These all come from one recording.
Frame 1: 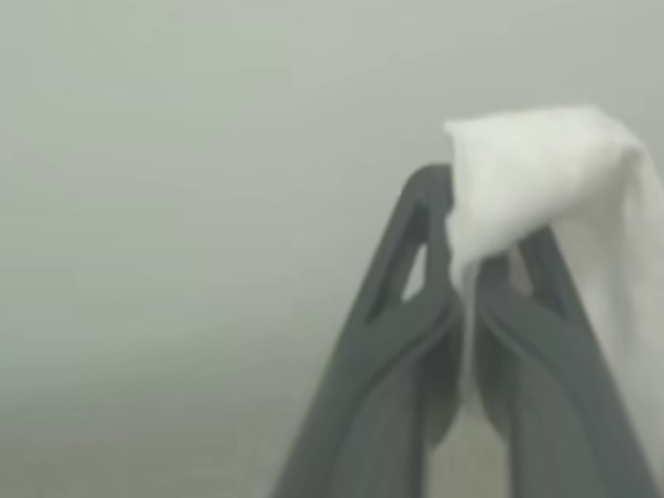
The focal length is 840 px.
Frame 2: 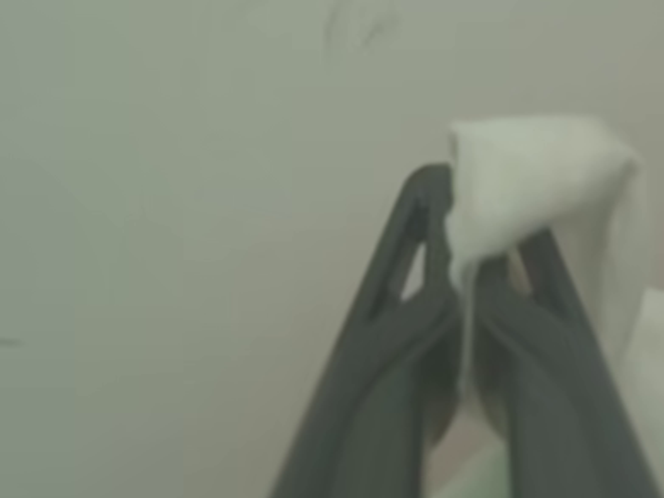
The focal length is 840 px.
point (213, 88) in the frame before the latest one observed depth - 58.6 cm.
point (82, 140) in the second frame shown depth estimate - 27.3 cm.
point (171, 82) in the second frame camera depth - 26.2 cm.
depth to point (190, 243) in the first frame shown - 65.0 cm.
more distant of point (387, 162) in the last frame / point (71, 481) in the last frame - Point (71, 481) in the last frame.
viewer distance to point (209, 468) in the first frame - 43.8 cm.
